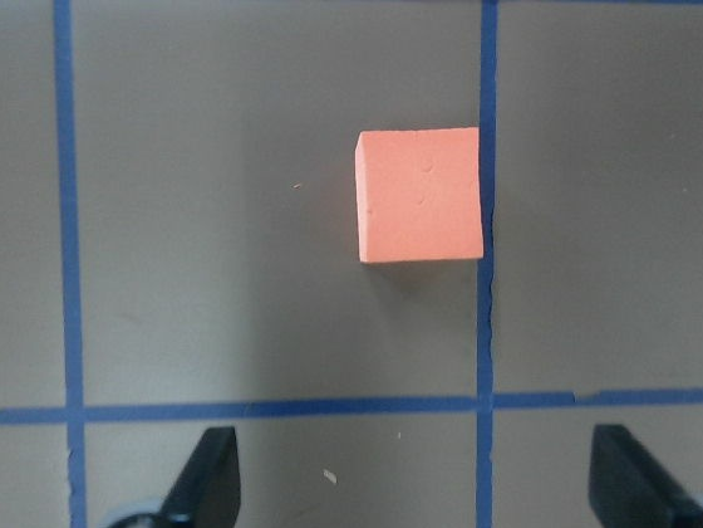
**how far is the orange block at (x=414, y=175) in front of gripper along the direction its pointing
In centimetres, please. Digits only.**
14.5

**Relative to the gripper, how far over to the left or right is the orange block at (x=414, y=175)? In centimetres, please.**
right by 0.7

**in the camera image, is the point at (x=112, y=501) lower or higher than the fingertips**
lower

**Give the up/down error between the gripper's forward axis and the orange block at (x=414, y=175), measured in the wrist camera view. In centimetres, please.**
up by 7.1

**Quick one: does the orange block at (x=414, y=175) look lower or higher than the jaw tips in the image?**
higher

